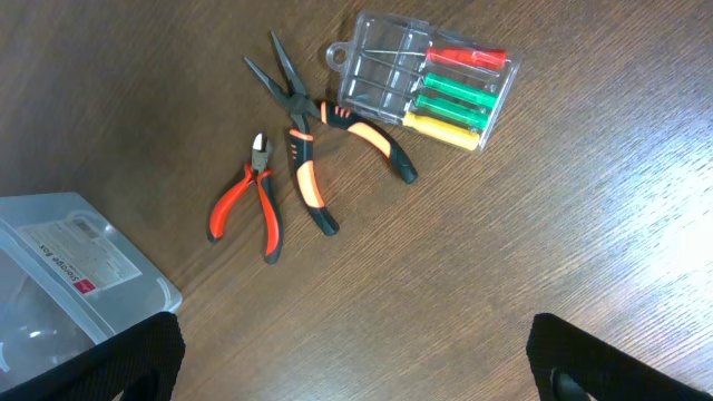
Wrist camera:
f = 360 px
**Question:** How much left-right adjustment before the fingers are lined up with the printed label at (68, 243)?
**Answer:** 24.8 cm to the left.

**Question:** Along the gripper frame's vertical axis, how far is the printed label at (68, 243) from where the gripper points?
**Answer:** You'd move 9.2 cm down.

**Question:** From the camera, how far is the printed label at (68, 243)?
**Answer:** Looks like 30.9 cm.

